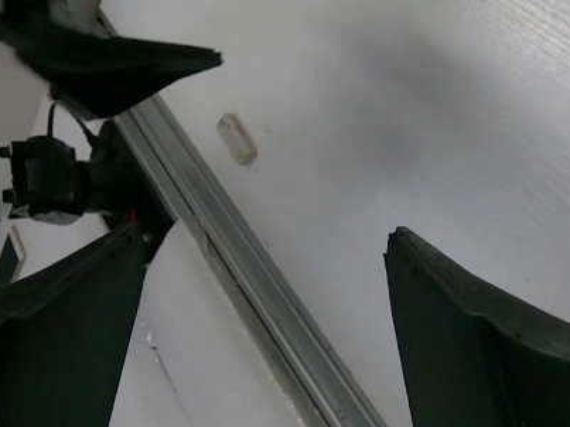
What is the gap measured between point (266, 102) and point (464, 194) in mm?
214

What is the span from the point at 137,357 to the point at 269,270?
0.842 feet

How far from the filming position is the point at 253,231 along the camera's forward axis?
1.719ft

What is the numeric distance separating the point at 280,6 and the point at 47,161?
28.5 cm

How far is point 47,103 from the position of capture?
0.857 metres

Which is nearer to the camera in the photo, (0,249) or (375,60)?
(375,60)

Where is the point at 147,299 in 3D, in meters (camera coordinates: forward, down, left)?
(0.651, 0.098, 0.158)

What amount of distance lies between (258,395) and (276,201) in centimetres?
17.6

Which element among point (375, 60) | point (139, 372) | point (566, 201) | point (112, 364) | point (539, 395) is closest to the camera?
point (539, 395)

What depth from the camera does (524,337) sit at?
0.255 ft

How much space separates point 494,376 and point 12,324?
68mm

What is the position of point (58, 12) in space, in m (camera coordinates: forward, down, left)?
(0.285, -0.107, 0.120)

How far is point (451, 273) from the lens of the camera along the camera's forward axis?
108 mm

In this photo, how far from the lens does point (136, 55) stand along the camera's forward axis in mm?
275

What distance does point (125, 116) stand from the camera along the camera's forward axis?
0.688 metres

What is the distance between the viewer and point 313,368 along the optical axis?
475mm

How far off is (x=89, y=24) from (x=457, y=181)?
638 mm

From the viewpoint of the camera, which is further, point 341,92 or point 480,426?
point 341,92

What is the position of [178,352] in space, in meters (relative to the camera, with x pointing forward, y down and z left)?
(0.607, 0.148, 0.113)

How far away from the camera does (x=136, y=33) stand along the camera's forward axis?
2.210ft

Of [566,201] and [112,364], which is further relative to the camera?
[566,201]

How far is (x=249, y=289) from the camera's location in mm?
531

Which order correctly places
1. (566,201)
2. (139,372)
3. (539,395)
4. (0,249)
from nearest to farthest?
(539,395)
(566,201)
(139,372)
(0,249)
